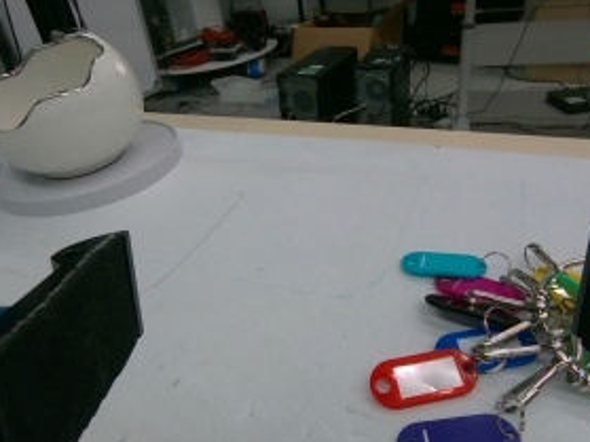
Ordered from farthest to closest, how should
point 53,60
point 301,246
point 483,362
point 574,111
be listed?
1. point 574,111
2. point 53,60
3. point 301,246
4. point 483,362

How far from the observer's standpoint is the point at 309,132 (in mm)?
485

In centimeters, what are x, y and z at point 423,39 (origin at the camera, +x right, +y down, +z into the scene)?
(73.5, -103.3, 260.7)

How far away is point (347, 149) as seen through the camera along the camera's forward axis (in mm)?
409

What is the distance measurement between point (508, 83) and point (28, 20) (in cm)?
200.8

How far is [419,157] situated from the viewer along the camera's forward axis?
0.380m

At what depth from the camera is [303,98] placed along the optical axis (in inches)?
64.54

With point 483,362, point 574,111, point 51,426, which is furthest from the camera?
point 574,111

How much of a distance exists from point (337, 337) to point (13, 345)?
0.191m

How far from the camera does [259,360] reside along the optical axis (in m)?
0.226

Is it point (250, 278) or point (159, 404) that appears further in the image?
point (250, 278)

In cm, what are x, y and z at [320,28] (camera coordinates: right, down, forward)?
(13.3, -99.3, 238.6)

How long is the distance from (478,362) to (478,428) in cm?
3.3

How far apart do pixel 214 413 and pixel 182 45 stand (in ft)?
9.391

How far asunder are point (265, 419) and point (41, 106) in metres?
0.280

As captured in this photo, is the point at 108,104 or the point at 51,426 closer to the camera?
the point at 51,426

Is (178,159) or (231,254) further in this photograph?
(178,159)

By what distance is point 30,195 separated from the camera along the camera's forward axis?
38.3 cm

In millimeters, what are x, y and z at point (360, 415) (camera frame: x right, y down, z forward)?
(28, 84, 194)

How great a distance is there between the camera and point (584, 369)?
18.6 cm

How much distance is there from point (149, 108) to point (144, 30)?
40.9cm

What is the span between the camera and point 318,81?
159.4cm

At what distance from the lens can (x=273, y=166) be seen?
0.400 m
